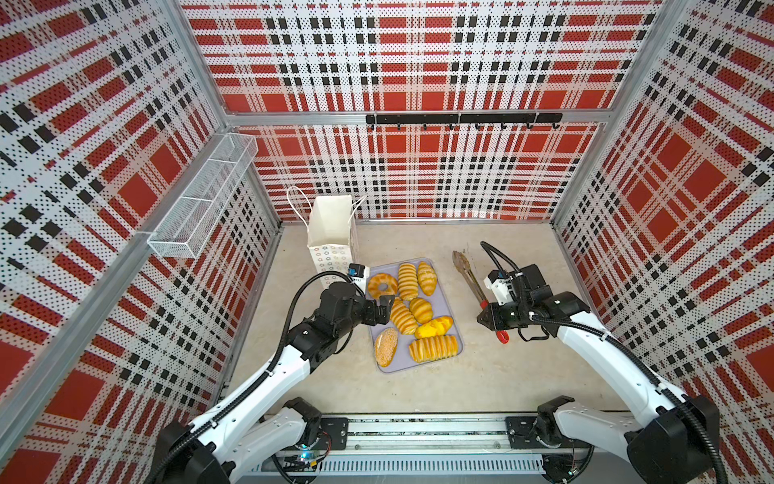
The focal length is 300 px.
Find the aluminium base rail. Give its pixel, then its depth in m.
(505, 446), 0.738 m
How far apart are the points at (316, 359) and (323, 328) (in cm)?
6.4
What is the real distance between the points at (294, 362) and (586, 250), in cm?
104.5
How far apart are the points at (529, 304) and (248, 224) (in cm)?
97.4
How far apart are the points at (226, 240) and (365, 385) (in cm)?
62.5
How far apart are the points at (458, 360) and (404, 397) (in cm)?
18.7
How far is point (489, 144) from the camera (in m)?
1.014
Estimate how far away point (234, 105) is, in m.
0.894
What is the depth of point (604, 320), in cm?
98.5
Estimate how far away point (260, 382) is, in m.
0.474
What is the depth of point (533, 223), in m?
1.240
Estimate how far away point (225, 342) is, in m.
0.930
